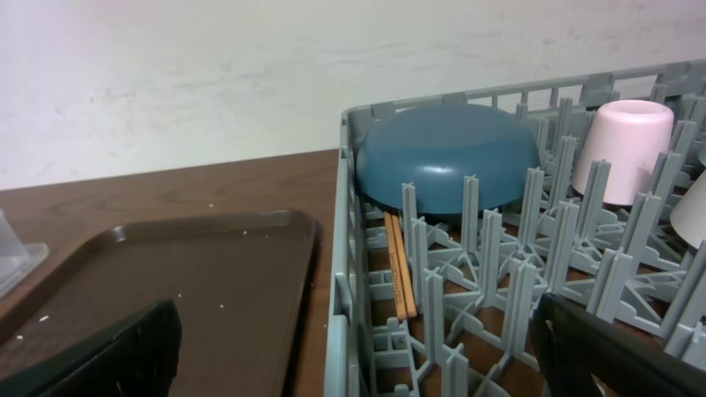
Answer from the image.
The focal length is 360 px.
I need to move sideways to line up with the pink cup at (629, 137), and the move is 24.8 cm right.
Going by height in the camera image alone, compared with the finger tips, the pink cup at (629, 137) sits higher.
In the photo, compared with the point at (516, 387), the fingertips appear higher.
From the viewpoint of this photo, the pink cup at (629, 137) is 31.6 cm away.
